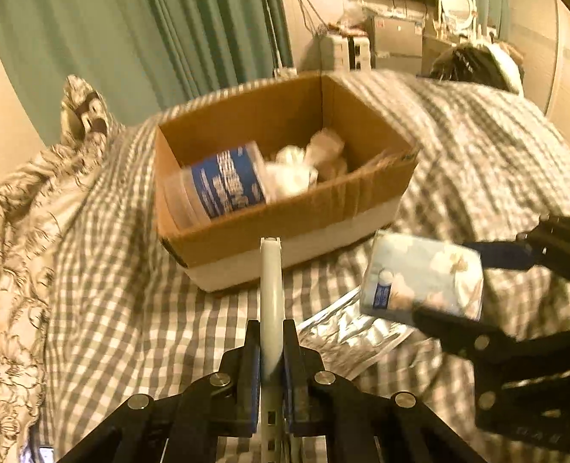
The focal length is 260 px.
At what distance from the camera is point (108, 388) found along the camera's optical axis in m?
0.17

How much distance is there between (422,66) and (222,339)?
2.19 m

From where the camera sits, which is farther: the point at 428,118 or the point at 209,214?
the point at 428,118

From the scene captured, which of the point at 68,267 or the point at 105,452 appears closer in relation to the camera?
the point at 105,452

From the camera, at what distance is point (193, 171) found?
0.693 feet

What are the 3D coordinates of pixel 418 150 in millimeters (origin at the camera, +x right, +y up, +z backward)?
(113, 71, -196)

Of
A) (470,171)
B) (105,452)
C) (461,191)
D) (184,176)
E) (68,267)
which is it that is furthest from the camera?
(470,171)

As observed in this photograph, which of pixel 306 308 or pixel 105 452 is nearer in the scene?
pixel 105 452

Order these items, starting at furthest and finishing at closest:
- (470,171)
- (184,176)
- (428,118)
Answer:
(428,118)
(470,171)
(184,176)

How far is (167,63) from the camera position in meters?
1.57

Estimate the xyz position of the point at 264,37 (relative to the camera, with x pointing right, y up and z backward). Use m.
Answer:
(-0.134, 1.567, -1.691)

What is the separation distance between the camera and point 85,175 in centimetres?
32.6

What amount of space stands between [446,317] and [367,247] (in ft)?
0.53

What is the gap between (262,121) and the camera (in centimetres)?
32.3

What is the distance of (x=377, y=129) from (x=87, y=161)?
1.403 feet

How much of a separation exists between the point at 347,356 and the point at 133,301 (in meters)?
0.23

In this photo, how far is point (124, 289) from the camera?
0.830 feet

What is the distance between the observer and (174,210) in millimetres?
207

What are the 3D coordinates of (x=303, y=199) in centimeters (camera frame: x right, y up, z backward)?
(1.3, 2.2, -18.1)

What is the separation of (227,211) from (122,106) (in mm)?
1188

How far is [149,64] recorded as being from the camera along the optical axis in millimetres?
1244

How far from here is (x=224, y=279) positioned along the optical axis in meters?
0.23

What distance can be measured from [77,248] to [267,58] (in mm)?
2118
